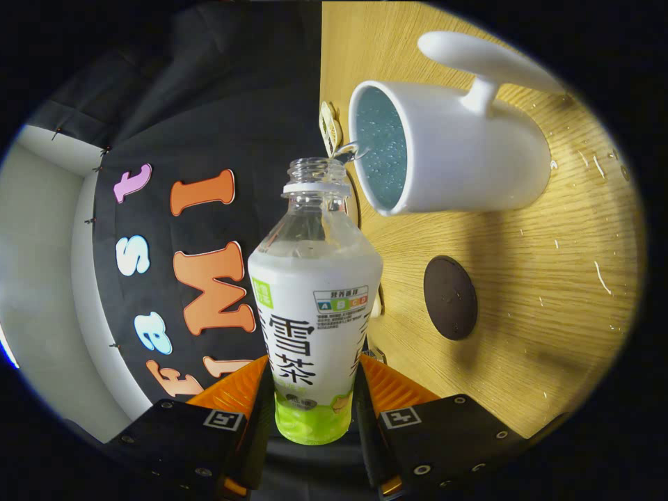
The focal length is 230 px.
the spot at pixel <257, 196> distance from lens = 30.8in
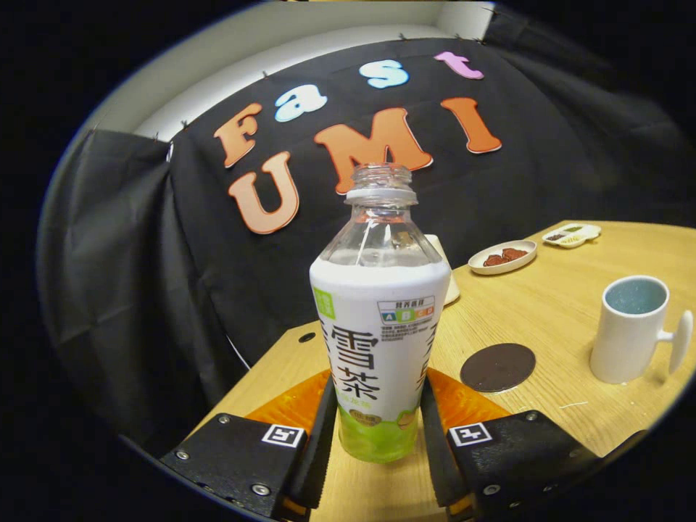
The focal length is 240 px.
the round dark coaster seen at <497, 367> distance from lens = 8.8in
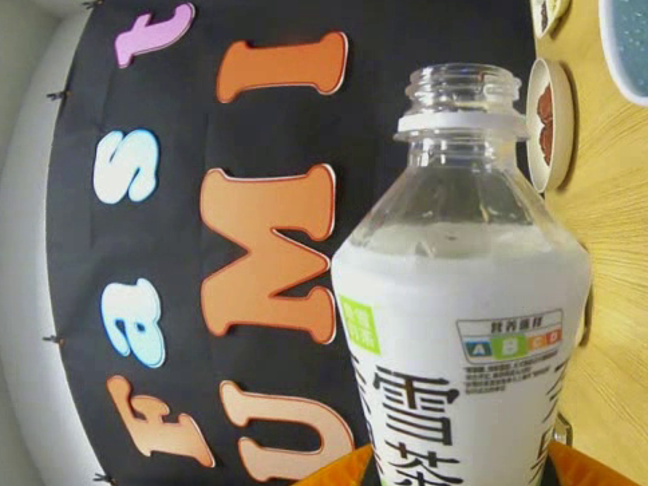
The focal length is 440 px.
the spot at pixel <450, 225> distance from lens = 3.2in
